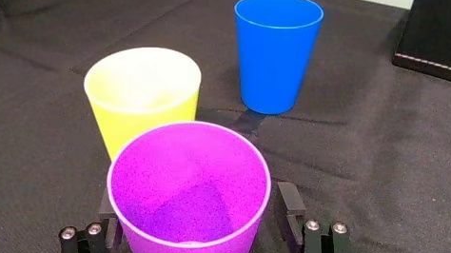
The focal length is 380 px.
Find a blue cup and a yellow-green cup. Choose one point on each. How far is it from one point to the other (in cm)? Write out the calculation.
Blue cup: at (274, 52), depth: about 26.3 cm
Yellow-green cup: at (141, 88), depth: about 23.6 cm
Offset across the image: about 9.4 cm
Depth offset = 26.3 - 23.6 = 2.7 cm
Total distance = sqrt(offset across the image^2 + depth offset^2) = sqrt(9.4^2 + 2.7^2) = 9.8 cm
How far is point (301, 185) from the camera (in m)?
0.241
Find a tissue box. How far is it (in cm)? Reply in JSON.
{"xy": [437, 45], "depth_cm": 32.5}
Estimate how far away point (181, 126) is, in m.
0.172
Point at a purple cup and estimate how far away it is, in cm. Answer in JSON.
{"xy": [189, 184], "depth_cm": 19.1}
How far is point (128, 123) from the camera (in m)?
0.183
